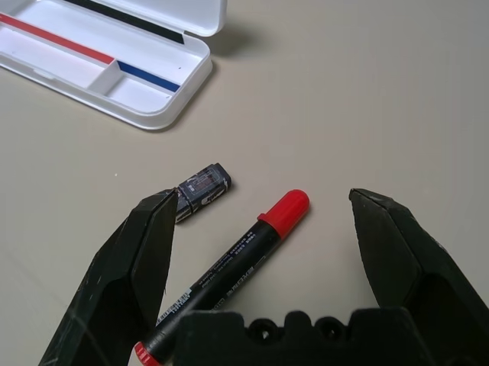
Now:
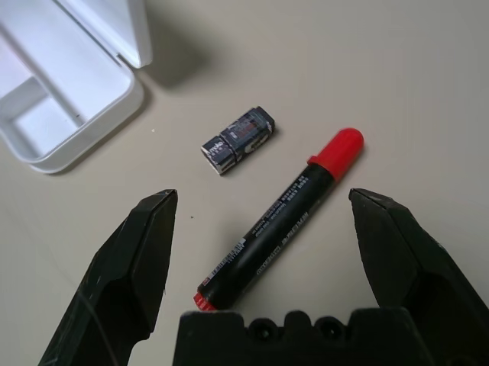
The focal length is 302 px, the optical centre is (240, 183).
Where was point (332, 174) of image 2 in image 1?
[278, 232]
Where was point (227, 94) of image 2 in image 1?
[190, 148]
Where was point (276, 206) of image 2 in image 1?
[224, 259]
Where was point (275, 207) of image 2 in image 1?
[223, 259]
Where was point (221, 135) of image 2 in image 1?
[179, 187]
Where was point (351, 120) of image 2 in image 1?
[300, 182]
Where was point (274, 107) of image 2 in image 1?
[232, 164]
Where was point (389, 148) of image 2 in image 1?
[331, 211]
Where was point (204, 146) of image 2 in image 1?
hidden
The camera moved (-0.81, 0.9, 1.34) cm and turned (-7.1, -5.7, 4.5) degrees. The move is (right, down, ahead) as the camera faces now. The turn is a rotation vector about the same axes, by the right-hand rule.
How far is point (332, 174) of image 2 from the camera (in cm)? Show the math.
Same point in image 1: (278, 232)
Lens distortion: small
With the camera's turn undone = (278, 232) rotated by (7.1, 5.7, -4.5) degrees = (311, 190)
Disparity in x = 311 - 332 = -21 px
Pixels from centre = 311 - 240 = 71 px
Depth = (focal length * move right - pixels from centre * move ahead) / disparity = (302 * (-0.81) - 71 * 1.34) / (-21) = (-244.62 - 95.14) / (-21) = -339.76 / (-21) = 16.2 cm
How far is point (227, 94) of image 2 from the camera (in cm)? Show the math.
Same point in image 1: (190, 148)
Lens distortion: small
With the camera's turn undone = (190, 148) rotated by (7.1, 5.7, -4.5) degrees = (216, 113)
Disparity in y = 113 - 94 = 19 px
Pixels from centre = 113 - 183 = -70 px
Depth = (focal length * move down - pixels from centre * move ahead) / disparity = (302 * 0.9 - (-70) * 1.34) / 19 = (271.8 - (-93.8)) / 19 = 365.6 / 19 = 19.2 cm
